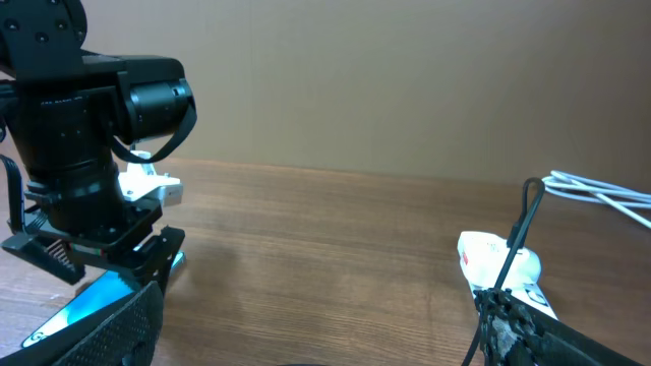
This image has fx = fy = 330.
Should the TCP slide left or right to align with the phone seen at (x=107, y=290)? left
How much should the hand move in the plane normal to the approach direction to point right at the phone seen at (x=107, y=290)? left by 219 mm, down by 166 mm
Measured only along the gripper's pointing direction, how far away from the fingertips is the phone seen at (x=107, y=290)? about 183 mm
